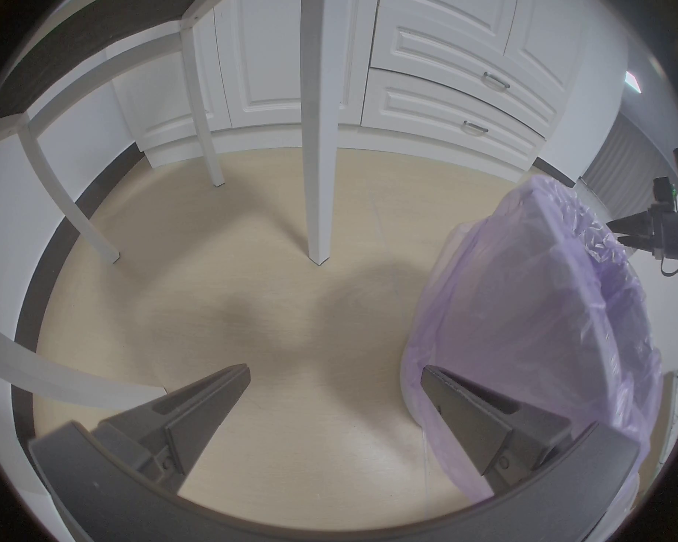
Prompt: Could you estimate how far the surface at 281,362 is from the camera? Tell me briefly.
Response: 9.1 in, roughly.

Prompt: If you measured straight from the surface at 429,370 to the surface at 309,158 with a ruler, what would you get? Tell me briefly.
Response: Close to 7.9 in.

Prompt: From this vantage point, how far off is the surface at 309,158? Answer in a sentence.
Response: The surface at 309,158 sits about 6.8 in away.

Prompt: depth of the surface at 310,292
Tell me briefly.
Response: Close to 11.5 in.

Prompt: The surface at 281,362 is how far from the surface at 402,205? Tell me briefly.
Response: Roughly 16.3 in in a straight line.

